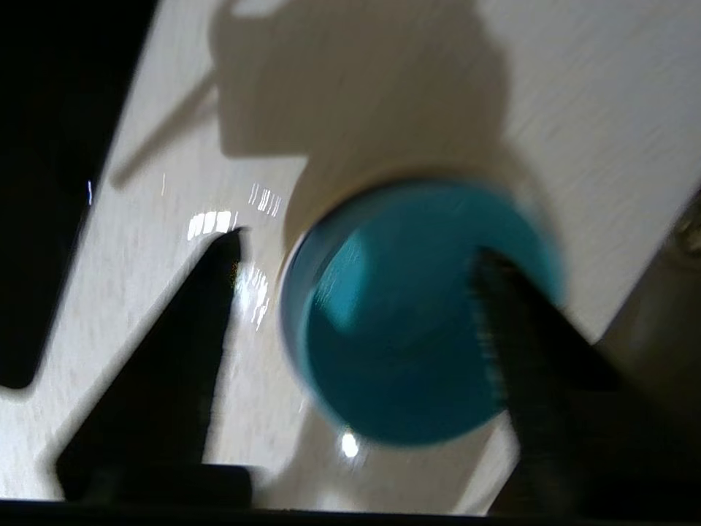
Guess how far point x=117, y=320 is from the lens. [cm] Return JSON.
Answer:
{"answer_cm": 23}
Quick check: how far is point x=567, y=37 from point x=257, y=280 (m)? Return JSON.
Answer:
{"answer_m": 0.19}
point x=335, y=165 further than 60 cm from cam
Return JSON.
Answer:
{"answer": false}
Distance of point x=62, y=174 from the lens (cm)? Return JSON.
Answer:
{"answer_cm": 21}
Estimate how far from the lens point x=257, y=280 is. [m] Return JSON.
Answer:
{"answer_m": 0.24}
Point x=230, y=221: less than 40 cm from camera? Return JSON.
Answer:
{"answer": true}
